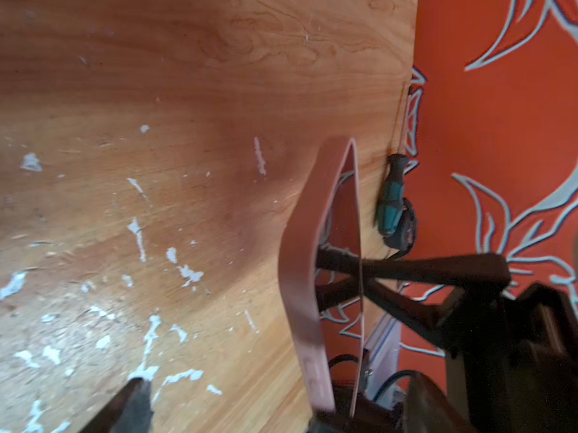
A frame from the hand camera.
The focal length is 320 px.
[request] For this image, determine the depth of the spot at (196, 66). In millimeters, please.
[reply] It's roughly 175 millimeters from the lens.
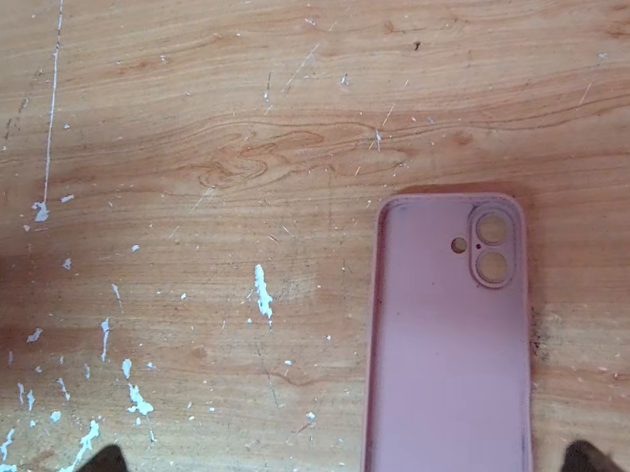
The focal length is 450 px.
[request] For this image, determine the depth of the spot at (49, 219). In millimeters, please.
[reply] It's roughly 314 millimeters from the lens.
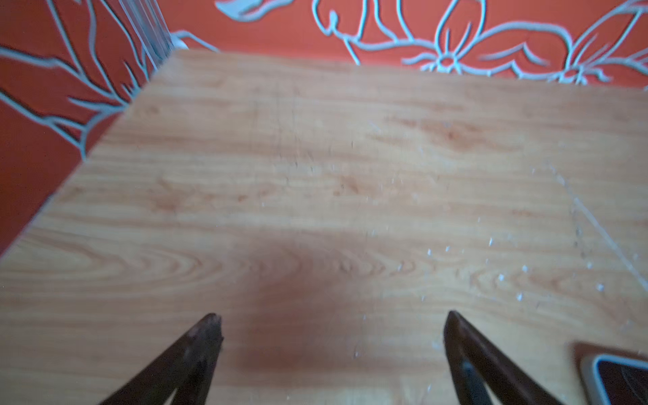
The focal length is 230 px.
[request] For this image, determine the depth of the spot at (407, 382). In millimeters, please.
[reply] It's roughly 159 millimeters from the lens.
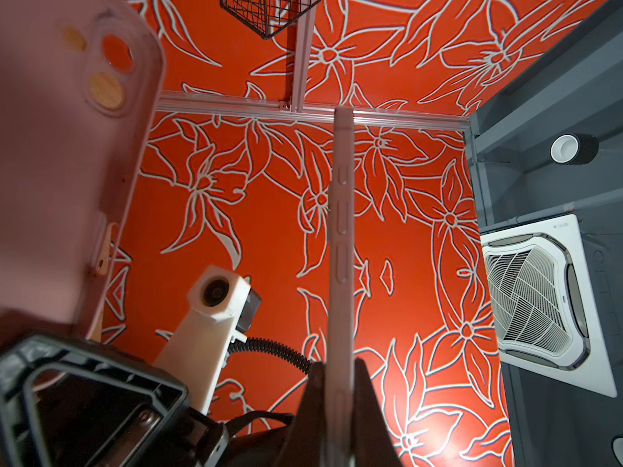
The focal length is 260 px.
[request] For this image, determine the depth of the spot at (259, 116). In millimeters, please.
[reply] It's roughly 721 millimeters from the lens.
